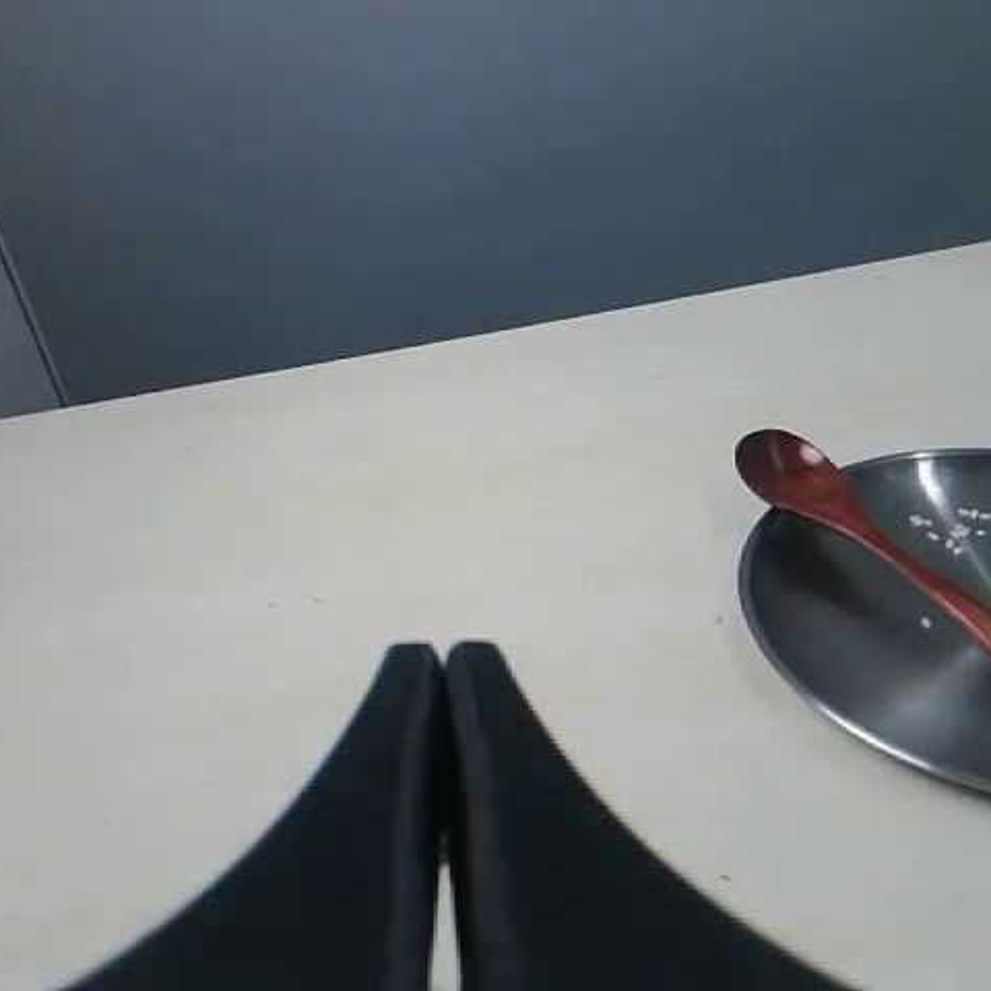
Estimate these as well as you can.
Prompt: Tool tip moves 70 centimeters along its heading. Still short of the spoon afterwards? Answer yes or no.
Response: no

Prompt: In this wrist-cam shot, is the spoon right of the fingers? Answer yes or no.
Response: yes

